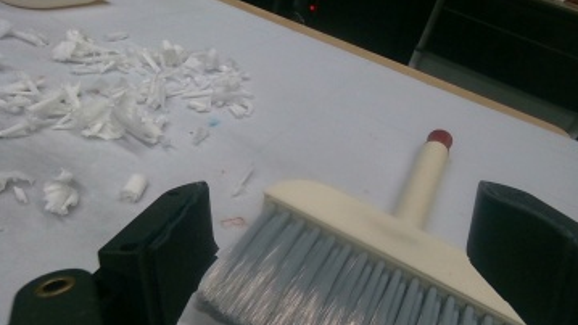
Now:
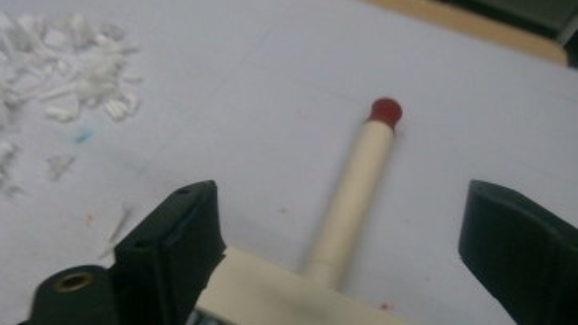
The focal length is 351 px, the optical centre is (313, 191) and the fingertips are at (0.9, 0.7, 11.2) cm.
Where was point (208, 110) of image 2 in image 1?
[303, 122]
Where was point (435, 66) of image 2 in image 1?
[472, 121]
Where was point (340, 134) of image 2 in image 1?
[404, 151]
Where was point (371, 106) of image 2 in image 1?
[427, 136]
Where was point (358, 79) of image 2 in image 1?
[414, 120]
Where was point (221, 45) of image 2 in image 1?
[309, 85]
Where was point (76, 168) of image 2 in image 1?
[211, 140]
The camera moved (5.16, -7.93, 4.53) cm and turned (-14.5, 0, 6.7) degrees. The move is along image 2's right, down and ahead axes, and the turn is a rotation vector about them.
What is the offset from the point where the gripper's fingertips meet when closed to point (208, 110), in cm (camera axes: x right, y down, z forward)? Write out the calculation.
Match in image 1: (303, 122)
Lens distortion: small
With the camera's turn undone = (303, 122) rotated by (14.5, 0, -6.7) degrees = (288, 25)
Shift in y = 25 - 110 = -85 px
Pixels from centre = 25 - 191 = -166 px
Depth = (focal length * move down - pixels from centre * move ahead) / shift = (351 * (-7.93) - (-166) * 4.53) / (-85) = (-2783.43 - (-751.98)) / (-85) = -2031.45 / (-85) = 23.9 cm
Right of the camera = (x - centre x) * depth / focal length = (208 - 313) * 23.9 / 351 = -7.1 cm
Down from the camera = (y - centre y) * depth / focal length = (110 - 191) * 23.9 / 351 = -5.5 cm
Offset = (right, down, depth) - fingertips = (-7.1, -5.5, 23.9) - (0.9, 0.7, 11.2) = (-8.0, -6.2, 12.7) cm
Between the fingers? no
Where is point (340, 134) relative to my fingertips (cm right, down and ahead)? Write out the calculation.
Match in image 1: (404, 151)
Lens distortion: small
With the camera's turn undone = (404, 151) rotated by (14.5, 0, -6.7) degrees = (399, 45)
Shift in y = 45 - 134 = -89 px
Pixels from centre = 45 - 191 = -146 px
Depth = (focal length * move down - pixels from centre * move ahead) / shift = (351 * (-7.93) - (-146) * 4.53) / (-89) = (-2783.43 - (-661.38)) / (-89) = -2122.05 / (-89) = 23.8 cm
Right of the camera = (x - centre x) * depth / focal length = (340 - 313) * 23.8 / 351 = 1.8 cm
Down from the camera = (y - centre y) * depth / focal length = (134 - 191) * 23.8 / 351 = -3.9 cm
Offset = (right, down, depth) - fingertips = (1.8, -3.9, 23.8) - (0.9, 0.7, 11.2) = (0.9, -4.6, 12.6) cm
Between the fingers? no
